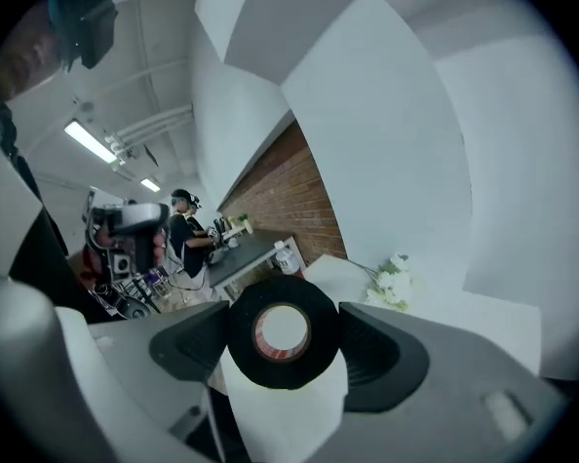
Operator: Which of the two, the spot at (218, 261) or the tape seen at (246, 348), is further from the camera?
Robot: the spot at (218, 261)
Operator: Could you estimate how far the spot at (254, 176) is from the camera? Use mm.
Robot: around 954 mm
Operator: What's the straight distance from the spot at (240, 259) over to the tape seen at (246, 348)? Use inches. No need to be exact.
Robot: around 40 in
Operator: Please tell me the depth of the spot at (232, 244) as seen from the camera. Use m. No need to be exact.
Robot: around 1.35 m
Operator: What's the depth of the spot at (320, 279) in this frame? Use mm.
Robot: around 523 mm
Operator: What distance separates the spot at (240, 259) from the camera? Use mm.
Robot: around 1018 mm
